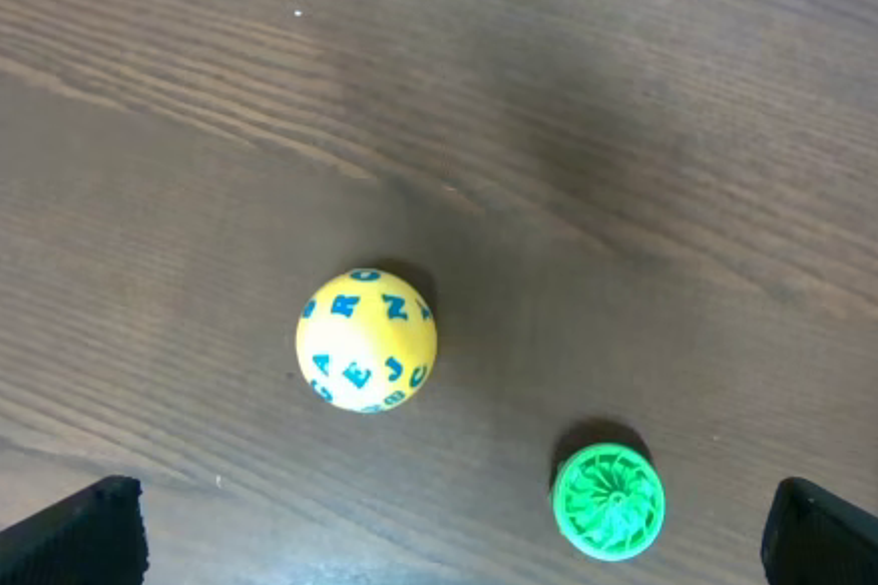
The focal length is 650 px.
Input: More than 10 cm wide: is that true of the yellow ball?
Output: no
